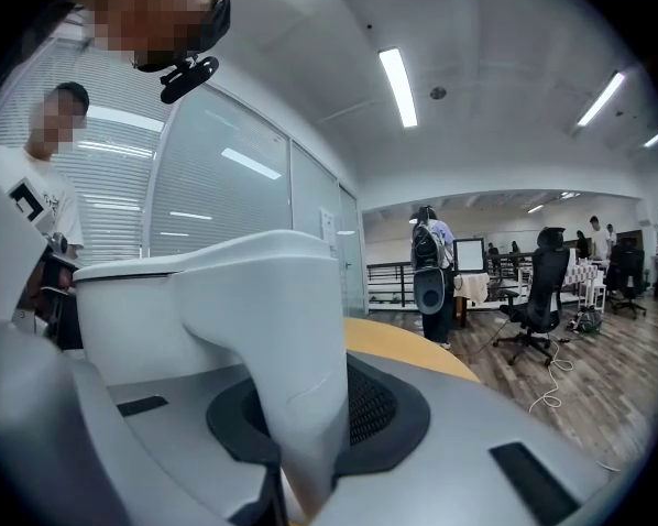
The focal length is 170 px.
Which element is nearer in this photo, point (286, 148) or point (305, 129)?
point (286, 148)

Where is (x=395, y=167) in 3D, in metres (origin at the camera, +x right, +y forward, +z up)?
(1.311, 2.915, 1.867)

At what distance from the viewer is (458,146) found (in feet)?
7.639

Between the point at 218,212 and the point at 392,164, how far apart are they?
10.752 feet

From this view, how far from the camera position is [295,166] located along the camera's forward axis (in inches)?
60.29

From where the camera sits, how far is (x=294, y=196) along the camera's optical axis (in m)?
1.488

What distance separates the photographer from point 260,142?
1139mm

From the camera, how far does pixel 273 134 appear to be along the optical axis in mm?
1270

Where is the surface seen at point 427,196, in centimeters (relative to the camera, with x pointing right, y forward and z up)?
(179.1, 268.9, 121.4)

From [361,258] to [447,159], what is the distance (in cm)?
252.4

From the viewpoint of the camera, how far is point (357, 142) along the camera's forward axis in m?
2.894

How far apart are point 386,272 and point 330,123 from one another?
3.290 metres

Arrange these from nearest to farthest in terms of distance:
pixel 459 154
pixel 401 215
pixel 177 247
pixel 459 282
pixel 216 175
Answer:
pixel 177 247, pixel 216 175, pixel 459 282, pixel 459 154, pixel 401 215

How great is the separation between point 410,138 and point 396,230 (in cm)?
244.9

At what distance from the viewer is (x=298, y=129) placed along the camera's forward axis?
63.30 inches

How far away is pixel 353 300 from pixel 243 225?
2.089 meters

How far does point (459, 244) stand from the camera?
182.3 cm

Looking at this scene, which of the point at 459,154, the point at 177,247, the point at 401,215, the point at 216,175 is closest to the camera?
the point at 177,247

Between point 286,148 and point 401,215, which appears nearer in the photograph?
point 286,148

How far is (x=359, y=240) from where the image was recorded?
3062mm

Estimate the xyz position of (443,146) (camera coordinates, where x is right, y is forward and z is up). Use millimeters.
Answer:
(2191, 2455, 2209)

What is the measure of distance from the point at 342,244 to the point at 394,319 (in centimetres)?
153.0

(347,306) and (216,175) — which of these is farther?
(347,306)
